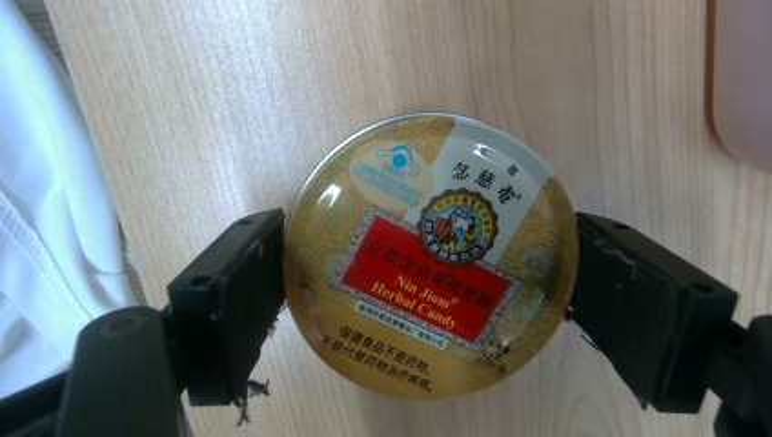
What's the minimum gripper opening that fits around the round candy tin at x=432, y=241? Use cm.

6.2 cm

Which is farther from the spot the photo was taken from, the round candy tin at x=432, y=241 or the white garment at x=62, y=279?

The white garment.

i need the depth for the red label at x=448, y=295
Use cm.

Maybe 8.5 cm.

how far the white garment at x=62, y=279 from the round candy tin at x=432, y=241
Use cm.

roughly 16.4 cm

